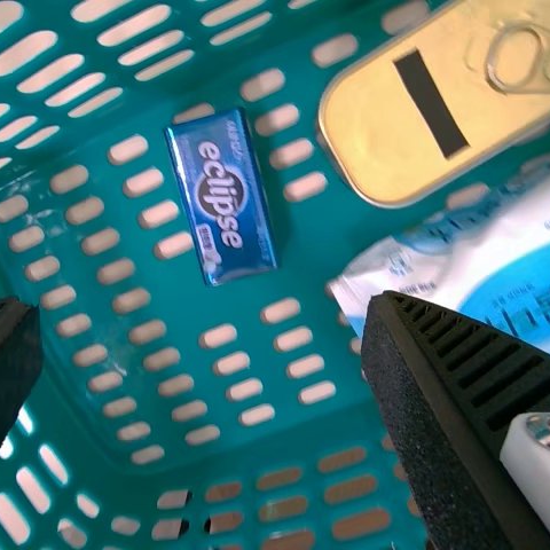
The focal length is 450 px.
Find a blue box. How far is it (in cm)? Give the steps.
Location: (218, 177)
Opposite edges: (203, 118), (243, 276)
Apparent size = √((243 − 203)² + (276 − 118)²) = 163 px
Actual size ≈ 7.6 cm
Depth = focal length × actual size ÷ apparent size = 450 × 7.6 ÷ 163 = 21.0 cm
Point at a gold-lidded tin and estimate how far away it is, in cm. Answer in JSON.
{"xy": [490, 69], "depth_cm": 16.5}
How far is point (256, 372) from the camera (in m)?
0.26
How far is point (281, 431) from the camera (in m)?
0.26
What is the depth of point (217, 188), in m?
0.21
